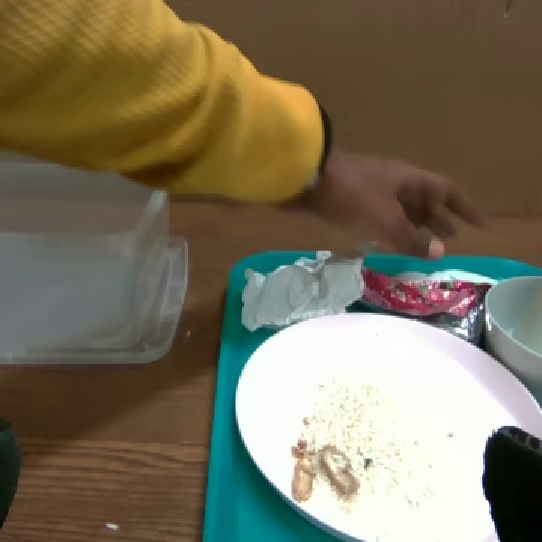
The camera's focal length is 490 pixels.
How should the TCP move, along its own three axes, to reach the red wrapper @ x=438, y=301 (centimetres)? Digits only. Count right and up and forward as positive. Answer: (13.9, -11.1, 25.4)
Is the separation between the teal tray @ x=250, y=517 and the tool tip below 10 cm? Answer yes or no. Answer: No
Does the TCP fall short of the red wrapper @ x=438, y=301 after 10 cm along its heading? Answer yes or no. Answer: Yes
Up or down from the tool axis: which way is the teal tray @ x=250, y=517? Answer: down
